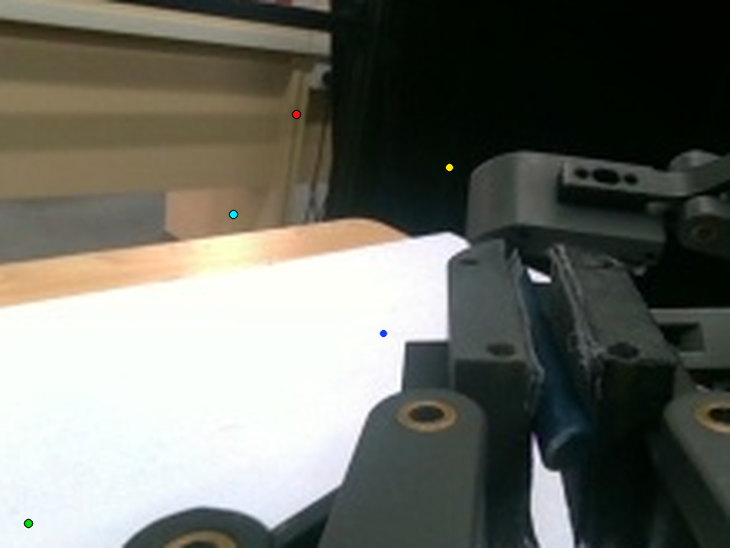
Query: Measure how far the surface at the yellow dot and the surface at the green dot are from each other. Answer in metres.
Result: 1.27 m.
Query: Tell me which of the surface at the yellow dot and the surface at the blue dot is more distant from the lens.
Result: The surface at the yellow dot.
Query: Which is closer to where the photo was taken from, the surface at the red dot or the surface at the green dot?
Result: The surface at the green dot.
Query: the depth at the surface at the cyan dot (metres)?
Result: 2.10 m.
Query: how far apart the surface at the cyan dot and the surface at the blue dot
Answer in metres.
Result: 1.72 m.
